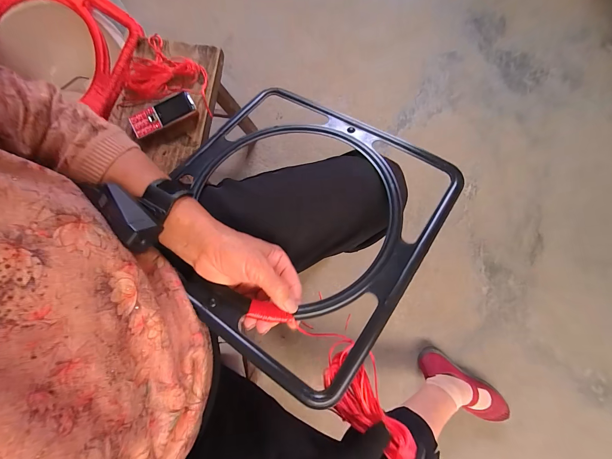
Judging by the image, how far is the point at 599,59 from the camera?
0.925 metres

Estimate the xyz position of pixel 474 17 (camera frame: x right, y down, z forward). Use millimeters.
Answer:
(605, -763, 1019)

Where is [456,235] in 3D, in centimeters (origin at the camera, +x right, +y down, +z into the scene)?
(44.9, 1.8, 84.1)

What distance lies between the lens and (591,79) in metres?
0.918

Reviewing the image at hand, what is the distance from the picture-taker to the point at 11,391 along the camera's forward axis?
0.503 feet

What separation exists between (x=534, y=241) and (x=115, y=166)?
1059mm

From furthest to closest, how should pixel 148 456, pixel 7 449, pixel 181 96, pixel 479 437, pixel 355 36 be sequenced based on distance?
pixel 355 36, pixel 479 437, pixel 181 96, pixel 148 456, pixel 7 449

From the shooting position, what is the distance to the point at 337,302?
304 millimetres

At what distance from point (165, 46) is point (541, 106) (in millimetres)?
1121

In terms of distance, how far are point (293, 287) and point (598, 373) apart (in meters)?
1.003

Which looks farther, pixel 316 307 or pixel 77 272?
pixel 316 307

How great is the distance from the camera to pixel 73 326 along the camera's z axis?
19.4 centimetres

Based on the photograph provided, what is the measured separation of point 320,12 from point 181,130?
47.13 inches

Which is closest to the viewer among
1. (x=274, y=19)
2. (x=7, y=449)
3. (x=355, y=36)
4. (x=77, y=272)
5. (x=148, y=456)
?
(x=7, y=449)

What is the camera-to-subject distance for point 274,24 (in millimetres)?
1322

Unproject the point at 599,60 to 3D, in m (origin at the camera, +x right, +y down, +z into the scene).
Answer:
(0.956, -0.552, 0.923)

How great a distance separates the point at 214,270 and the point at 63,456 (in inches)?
6.59

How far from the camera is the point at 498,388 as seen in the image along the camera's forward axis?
0.785 metres

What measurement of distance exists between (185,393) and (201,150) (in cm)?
30.2

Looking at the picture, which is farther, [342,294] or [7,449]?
[342,294]

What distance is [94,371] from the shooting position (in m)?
0.199

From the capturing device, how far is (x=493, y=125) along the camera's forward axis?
3.043 feet

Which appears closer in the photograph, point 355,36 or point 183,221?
point 183,221
